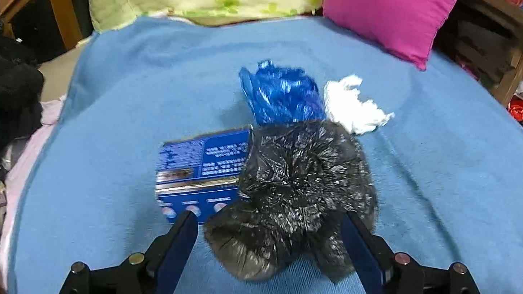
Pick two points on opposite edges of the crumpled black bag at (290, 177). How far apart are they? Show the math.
True span ≈ 9.3 cm
Endpoints: (289, 264), (292, 122)
Span in pixels = √((292 − 289)² + (264 − 122)²) = 142 px
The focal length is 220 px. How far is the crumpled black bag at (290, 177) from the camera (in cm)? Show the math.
Depth = focal length × true span ÷ span in pixels = 220 × 9.3 ÷ 142 = 14.4 cm
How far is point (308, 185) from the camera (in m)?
0.132
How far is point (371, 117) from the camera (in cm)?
20.3
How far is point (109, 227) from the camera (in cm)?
16.9
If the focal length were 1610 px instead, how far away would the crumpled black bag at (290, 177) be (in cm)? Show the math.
Depth = focal length × true span ÷ span in pixels = 1610 × 9.3 ÷ 142 = 105.4 cm
